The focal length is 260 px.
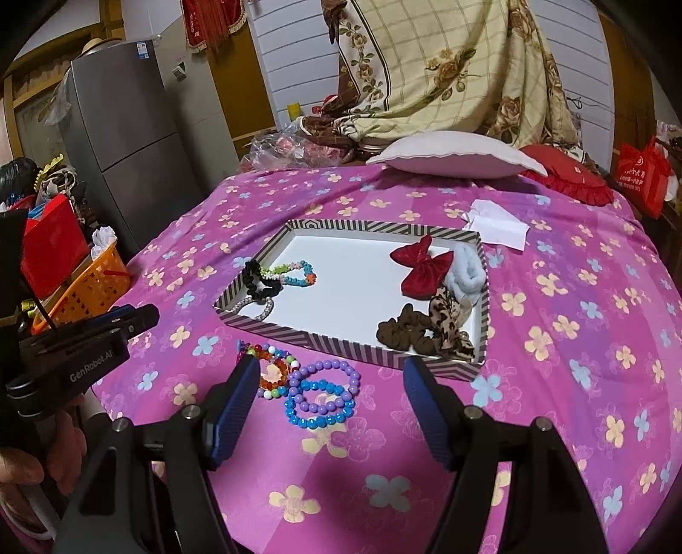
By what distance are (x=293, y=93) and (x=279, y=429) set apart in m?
1.400

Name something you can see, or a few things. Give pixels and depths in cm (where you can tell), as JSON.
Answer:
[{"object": "red bow", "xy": [422, 269], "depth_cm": 32.8}, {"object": "multicoloured bracelet", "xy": [273, 371]}, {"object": "grey hair tie", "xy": [467, 269]}, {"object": "white pillow", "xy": [456, 156], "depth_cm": 46.1}, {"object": "coloured bead bracelet", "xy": [294, 273]}, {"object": "striped box lid", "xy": [341, 341], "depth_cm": 25.0}]

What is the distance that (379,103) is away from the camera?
0.836 meters

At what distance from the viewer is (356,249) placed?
41.9cm

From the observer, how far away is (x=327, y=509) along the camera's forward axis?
164 millimetres

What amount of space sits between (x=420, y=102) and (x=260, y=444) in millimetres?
1101

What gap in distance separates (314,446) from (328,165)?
90.5cm

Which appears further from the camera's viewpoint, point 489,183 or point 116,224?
point 116,224

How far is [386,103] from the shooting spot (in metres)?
0.820

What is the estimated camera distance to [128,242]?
1.064 m

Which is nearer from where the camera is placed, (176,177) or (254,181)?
(254,181)

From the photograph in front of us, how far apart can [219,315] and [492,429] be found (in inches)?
13.46

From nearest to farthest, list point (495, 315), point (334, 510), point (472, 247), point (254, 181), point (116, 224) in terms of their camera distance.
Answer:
point (334, 510) < point (495, 315) < point (472, 247) < point (254, 181) < point (116, 224)

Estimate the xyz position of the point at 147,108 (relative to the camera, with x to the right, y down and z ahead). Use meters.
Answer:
(-0.980, -0.988, 0.884)

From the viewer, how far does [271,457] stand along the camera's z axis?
0.682 feet

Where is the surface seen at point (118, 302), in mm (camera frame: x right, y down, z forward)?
(-490, 25, 462)

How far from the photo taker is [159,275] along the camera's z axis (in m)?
0.482

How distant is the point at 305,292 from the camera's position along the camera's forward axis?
36.8 cm
